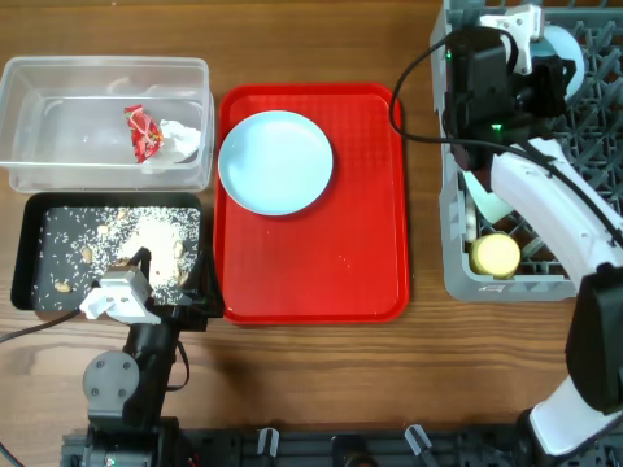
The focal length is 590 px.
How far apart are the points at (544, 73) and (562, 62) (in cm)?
8.5
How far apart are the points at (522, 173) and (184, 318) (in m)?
0.398
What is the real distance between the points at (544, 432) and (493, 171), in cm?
30.1
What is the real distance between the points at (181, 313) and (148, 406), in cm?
10.7
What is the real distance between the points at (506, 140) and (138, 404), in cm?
46.3
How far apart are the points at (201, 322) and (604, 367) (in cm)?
44.4
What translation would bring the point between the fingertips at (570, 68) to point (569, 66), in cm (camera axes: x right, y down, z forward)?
-0.5, 0.1, -0.9
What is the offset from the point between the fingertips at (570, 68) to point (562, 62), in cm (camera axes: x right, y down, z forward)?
-1.8, -0.1, -2.0
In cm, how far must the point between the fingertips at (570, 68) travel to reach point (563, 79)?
2.9
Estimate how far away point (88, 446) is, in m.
0.641
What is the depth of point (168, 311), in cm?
67.2
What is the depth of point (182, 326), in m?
0.710
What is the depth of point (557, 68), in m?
0.685
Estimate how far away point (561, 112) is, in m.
0.690
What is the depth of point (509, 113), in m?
0.647
